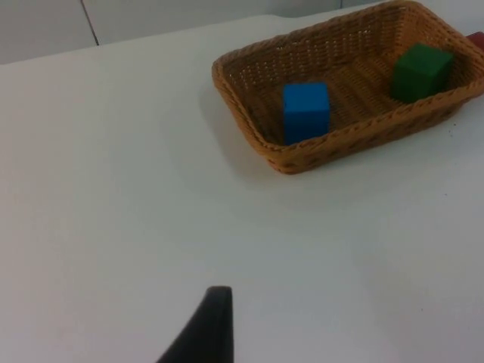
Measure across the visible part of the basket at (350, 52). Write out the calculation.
Physical size ≈ 29.3 cm
Edge pixels: (237, 121), (470, 42)
Size in the image = √((470 - 237)² + (121 - 42)²) = 246 px
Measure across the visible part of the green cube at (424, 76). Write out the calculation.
Physical size ≈ 6.7 cm
Edge pixels: (394, 67), (446, 83)
Size in the image = √((446 - 394)² + (83 - 67)²) = 54 px
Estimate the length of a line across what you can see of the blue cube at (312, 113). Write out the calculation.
Physical size ≈ 4.9 cm
Edge pixels: (283, 113), (329, 113)
Size in the image = 329 - 283 = 46 px
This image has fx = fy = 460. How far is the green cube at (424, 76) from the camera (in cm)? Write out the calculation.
Distance = focal length × physical size / size in the image = 460 × 6.7 / 54 = 57.1 cm
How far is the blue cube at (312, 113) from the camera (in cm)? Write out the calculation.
Distance = focal length × physical size / size in the image = 460 × 4.9 / 46 = 49.0 cm
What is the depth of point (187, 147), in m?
0.56
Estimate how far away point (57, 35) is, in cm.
69.6
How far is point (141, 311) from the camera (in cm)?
43.1
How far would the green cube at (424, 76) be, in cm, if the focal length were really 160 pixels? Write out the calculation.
Distance = focal length × physical size / size in the image = 160 × 6.7 / 54 = 19.9 cm
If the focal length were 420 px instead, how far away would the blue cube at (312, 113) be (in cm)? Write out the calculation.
Distance = focal length × physical size / size in the image = 420 × 4.9 / 46 = 44.7 cm
